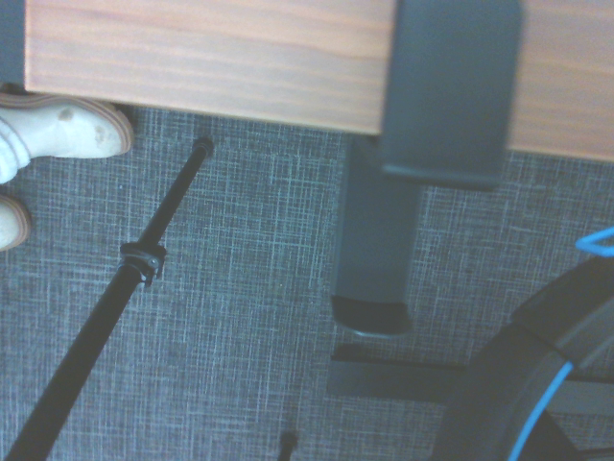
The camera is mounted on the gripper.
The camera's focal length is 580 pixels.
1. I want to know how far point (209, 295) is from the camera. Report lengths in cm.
92.4
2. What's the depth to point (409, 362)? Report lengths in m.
0.971
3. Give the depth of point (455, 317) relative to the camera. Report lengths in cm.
95.2
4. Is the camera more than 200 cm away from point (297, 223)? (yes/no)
No
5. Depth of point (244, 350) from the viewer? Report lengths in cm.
95.1
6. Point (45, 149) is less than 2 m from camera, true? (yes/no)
Yes
